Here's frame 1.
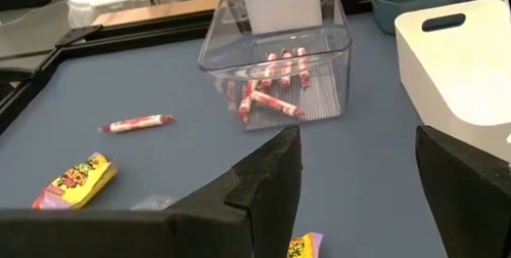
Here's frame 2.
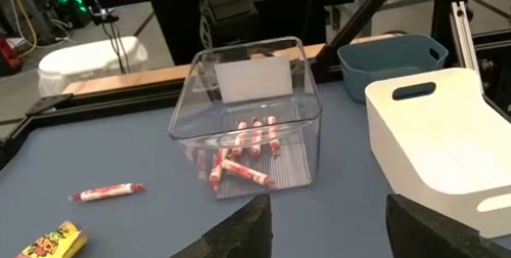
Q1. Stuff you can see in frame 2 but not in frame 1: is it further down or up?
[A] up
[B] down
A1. A

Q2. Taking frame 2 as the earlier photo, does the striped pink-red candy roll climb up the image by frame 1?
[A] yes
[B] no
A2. A

